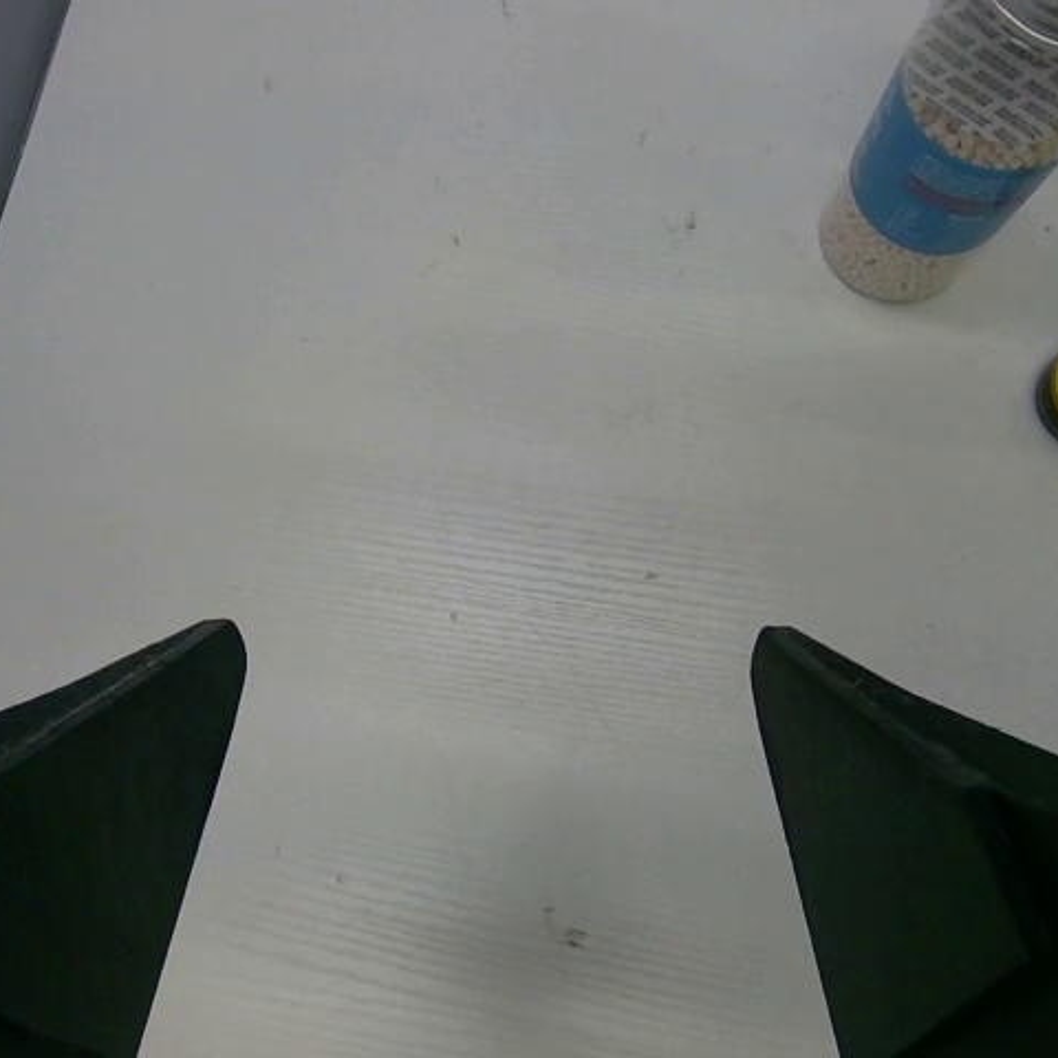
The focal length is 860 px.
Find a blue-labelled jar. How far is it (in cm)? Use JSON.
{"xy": [1001, 82], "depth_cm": 22.4}
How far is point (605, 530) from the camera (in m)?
0.321
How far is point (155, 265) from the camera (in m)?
0.350
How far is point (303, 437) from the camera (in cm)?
33.3
